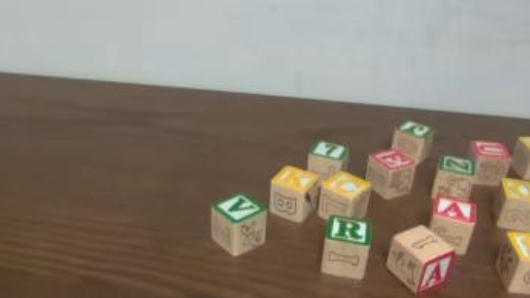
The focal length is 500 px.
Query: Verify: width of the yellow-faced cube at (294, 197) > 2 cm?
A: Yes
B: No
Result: A
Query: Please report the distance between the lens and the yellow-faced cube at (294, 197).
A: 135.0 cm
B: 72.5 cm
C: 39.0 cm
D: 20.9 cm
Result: C
